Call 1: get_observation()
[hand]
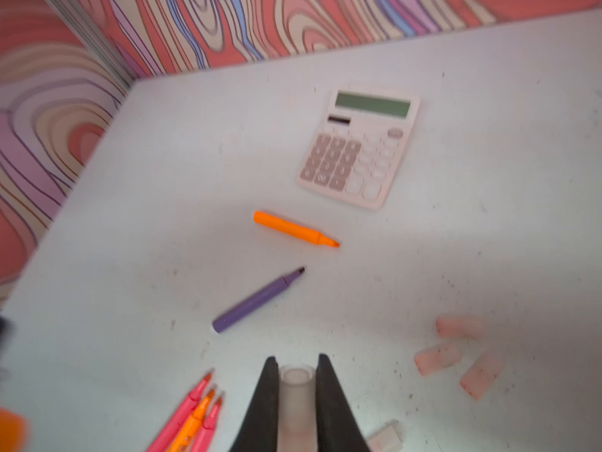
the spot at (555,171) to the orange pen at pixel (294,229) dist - 29.0 centimeters.
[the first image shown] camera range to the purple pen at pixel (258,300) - 28.5 centimeters.
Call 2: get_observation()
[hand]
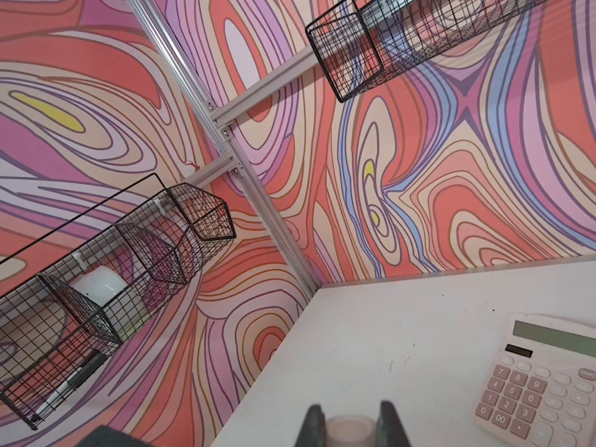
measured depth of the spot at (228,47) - 73.4 centimeters.
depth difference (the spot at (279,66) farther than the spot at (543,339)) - 25.6 centimeters.
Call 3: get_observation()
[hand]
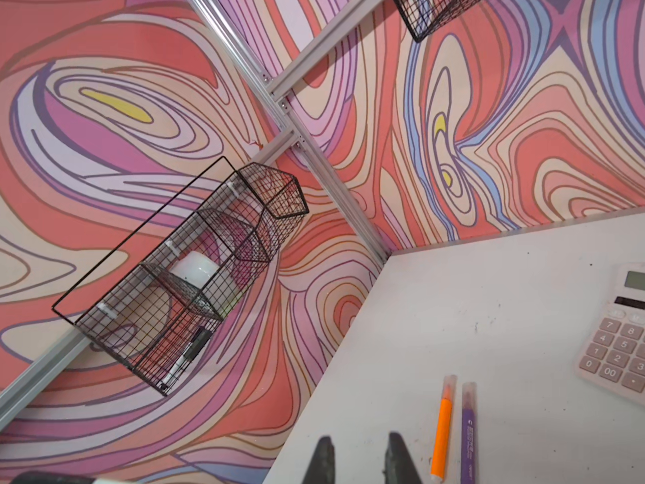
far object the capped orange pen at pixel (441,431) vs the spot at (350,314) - The spot at (350,314).
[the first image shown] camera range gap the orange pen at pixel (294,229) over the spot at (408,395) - 8.5 centimeters.
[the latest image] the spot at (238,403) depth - 65.2 centimeters.
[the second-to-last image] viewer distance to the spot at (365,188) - 71.8 centimeters.
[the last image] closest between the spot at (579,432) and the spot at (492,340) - The spot at (579,432).
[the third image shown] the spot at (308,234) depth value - 80.0 centimeters.
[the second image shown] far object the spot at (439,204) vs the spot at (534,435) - The spot at (439,204).
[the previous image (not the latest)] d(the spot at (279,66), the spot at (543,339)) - 57.9 centimeters.
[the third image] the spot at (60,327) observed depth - 52.5 centimeters.
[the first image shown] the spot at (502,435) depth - 20.4 centimeters.
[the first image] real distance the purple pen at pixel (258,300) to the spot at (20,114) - 55.6 centimeters.
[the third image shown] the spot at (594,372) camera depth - 33.8 centimeters.
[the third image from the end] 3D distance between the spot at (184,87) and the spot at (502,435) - 67.2 centimeters.
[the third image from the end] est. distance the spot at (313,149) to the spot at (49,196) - 54.0 centimeters.
